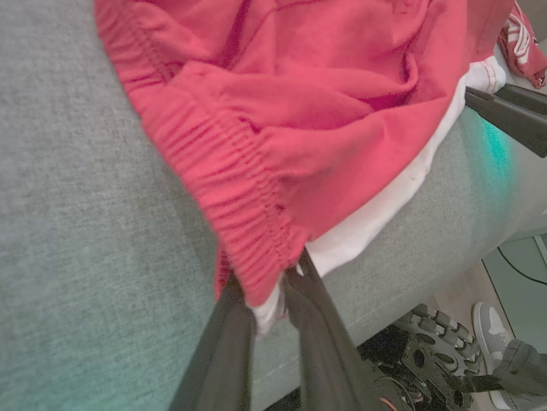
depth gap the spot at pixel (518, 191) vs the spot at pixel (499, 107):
10.0 cm
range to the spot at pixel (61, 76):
9.0 cm
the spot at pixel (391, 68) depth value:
15.7 cm
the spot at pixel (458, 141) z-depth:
22.3 cm
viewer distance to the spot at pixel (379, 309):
17.4 cm
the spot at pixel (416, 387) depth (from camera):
43.4 cm
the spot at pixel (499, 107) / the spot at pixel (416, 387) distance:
44.1 cm
